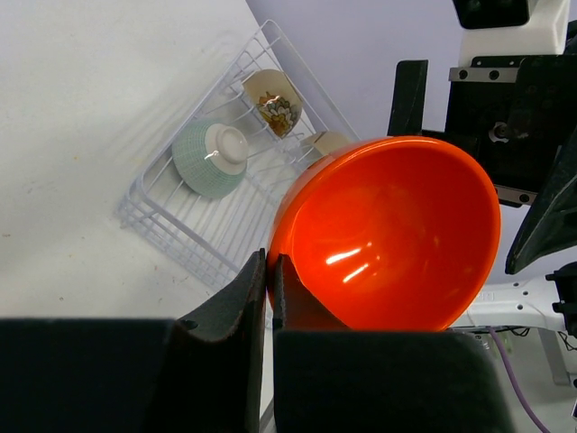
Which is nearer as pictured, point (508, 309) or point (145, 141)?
point (145, 141)

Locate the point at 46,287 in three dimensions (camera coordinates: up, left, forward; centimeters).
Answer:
(-6.5, 22.8, 33.0)

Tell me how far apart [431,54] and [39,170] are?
25.51 inches

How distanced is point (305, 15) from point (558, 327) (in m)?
0.694

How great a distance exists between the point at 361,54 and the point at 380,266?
627 millimetres

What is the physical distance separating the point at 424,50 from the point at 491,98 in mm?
478

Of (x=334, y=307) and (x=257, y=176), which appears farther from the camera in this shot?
(x=257, y=176)

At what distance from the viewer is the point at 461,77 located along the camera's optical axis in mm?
252

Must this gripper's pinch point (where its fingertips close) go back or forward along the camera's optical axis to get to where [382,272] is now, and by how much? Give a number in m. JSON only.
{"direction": "forward", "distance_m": 0.048}

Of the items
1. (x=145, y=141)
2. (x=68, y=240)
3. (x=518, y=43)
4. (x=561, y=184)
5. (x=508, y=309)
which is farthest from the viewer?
(x=508, y=309)

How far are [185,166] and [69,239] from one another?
6.01 inches

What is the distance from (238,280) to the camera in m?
0.109

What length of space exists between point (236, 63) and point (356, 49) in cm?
24.7

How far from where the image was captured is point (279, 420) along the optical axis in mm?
30

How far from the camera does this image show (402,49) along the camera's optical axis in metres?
0.665

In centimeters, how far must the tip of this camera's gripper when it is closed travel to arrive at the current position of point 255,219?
42.1

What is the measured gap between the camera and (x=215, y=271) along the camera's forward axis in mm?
482

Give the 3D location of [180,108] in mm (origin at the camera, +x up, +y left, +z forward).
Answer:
(160, 155, 512)

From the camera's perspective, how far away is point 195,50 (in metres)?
0.569

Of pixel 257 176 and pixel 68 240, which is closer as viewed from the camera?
pixel 68 240

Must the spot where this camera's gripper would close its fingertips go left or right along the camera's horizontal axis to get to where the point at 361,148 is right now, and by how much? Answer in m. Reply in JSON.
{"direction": "right", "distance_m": 0.034}

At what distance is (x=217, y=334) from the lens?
2.67 inches

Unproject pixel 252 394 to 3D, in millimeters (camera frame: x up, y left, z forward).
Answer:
(-38, 7, 75)

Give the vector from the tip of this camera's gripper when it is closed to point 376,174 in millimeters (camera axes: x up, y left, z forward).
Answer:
(40, -50, 27)

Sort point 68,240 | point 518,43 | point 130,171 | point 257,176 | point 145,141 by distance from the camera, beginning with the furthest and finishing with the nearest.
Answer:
point 257,176 > point 145,141 > point 130,171 > point 68,240 > point 518,43

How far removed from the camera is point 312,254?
7.43 inches

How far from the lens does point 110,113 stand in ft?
1.401
